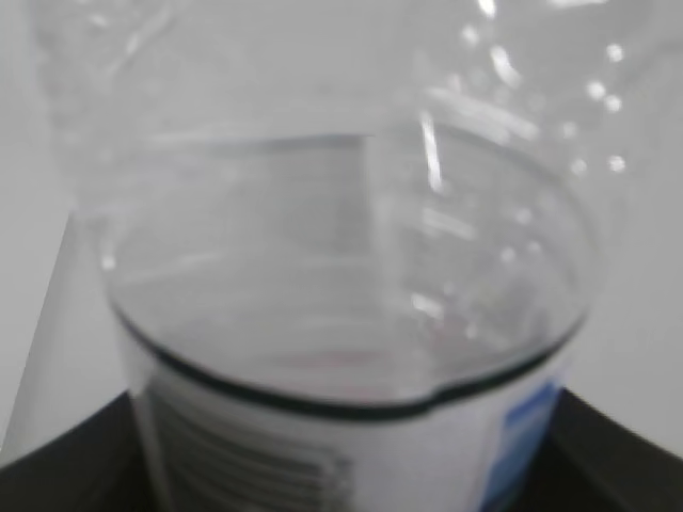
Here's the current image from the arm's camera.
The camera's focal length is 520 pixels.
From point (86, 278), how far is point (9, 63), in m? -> 0.173 m
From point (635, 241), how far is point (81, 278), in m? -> 0.421 m
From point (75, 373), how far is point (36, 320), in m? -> 0.052 m
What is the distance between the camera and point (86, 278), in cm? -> 43.8 cm
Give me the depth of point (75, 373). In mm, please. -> 406 mm
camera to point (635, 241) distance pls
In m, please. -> 0.346 m
